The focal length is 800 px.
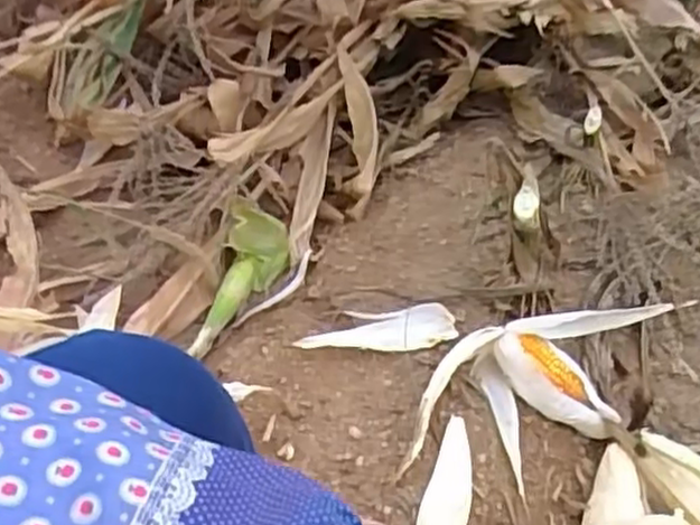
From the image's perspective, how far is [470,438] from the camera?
859 mm

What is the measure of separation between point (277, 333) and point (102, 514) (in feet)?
2.593

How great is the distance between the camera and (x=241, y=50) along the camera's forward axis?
1416mm

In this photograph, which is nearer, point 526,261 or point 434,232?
point 526,261

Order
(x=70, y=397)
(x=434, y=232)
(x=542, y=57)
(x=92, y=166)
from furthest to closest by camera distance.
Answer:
(x=542, y=57) → (x=92, y=166) → (x=434, y=232) → (x=70, y=397)

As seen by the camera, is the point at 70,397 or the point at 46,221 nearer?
the point at 70,397

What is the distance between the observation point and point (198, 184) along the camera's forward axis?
1.280 m

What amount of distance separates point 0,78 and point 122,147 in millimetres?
290

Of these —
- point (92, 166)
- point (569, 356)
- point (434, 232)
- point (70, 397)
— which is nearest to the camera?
point (70, 397)

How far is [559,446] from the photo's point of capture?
2.843 ft

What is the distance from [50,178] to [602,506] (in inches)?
37.84

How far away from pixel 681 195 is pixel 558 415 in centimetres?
31.9

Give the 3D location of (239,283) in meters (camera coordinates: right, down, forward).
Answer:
(-0.155, 0.032, 1.133)

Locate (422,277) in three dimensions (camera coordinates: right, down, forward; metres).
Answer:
(0.098, 0.021, 1.068)

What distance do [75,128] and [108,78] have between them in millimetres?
124

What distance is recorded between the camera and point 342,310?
39.81 inches

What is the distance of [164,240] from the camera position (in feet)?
3.632

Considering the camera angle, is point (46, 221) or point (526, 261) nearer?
point (526, 261)

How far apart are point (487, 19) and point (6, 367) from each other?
3.876 feet

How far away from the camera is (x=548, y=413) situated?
88.9cm

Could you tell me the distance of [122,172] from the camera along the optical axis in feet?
4.282

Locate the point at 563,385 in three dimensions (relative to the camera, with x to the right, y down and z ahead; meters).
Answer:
(0.243, 0.141, 0.892)

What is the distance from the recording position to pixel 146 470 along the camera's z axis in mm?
246
